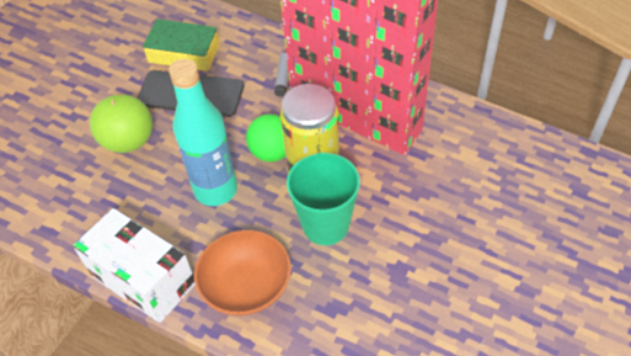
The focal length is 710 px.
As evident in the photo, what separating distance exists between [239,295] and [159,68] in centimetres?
42.6

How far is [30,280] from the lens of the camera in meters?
1.586

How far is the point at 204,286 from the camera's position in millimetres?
895

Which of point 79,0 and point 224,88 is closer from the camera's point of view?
point 224,88

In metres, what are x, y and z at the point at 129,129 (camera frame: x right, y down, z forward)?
(-0.248, -0.065, 0.999)

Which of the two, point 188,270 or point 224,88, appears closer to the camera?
point 188,270

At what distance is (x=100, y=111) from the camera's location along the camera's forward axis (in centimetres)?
100.2

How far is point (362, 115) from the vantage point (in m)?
1.013

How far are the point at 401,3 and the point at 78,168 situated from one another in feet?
1.695

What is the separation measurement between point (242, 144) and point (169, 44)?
20.9cm

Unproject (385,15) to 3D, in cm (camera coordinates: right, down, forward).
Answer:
(8.3, -19.3, 84.3)

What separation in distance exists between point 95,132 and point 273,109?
251 mm

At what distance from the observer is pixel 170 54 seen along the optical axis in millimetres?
1128

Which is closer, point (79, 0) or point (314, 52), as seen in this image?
point (314, 52)

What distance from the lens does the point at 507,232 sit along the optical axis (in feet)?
3.087

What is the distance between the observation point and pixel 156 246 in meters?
0.864

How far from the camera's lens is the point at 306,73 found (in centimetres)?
101.7
